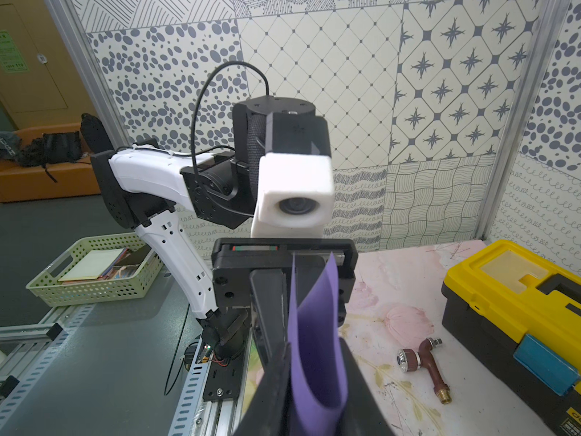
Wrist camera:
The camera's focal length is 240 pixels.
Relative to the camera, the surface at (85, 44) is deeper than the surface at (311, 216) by 43 cm.
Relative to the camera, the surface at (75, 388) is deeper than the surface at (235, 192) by 30 cm.
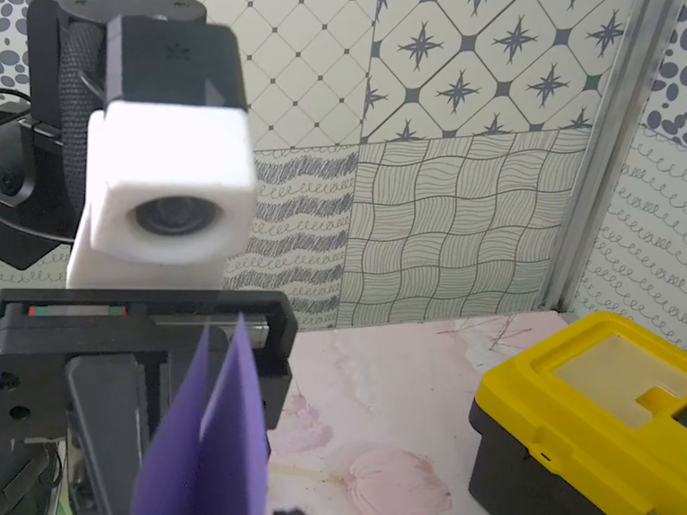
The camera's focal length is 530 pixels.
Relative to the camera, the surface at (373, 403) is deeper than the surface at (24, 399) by 58 cm.
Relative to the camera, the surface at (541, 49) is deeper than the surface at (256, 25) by 14 cm.
